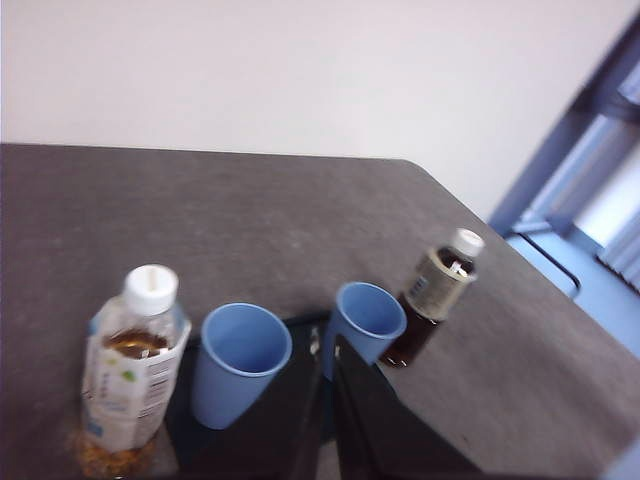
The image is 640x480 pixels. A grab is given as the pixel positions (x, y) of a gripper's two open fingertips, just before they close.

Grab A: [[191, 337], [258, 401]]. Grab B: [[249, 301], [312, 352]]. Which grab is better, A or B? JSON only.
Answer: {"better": "A", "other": "misses"}

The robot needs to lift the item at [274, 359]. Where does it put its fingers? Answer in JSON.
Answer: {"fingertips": [[195, 333], [260, 398]]}

